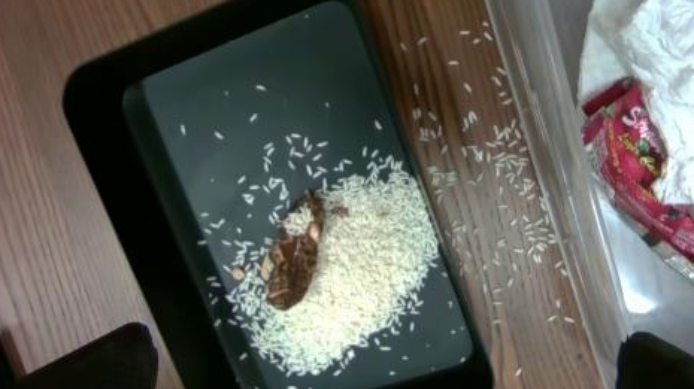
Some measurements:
Prompt: How much does the wrist need to advance for the fingertips to be even with the brown food scrap at (293, 255)? Reply in plain English.
Response: 17.3 cm forward.

Prompt: How much should the hand move up or down, in its own frame, to line up with the black tray at (284, 39)? Reply in plain English.
Response: Offset is 2.0 cm up.

Prompt: Could you work out how far sideways the hand has to go to line up with the black tray at (284, 39)? Reply in plain English.
Response: I'd say 6.5 cm to the left.

Prompt: Is the gripper more to the left than the brown food scrap at (293, 255) is? (yes/no)
Response: No.

